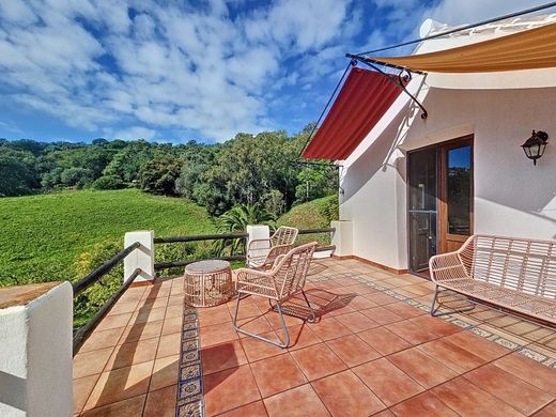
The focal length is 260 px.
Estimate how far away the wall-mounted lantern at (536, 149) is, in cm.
267.7
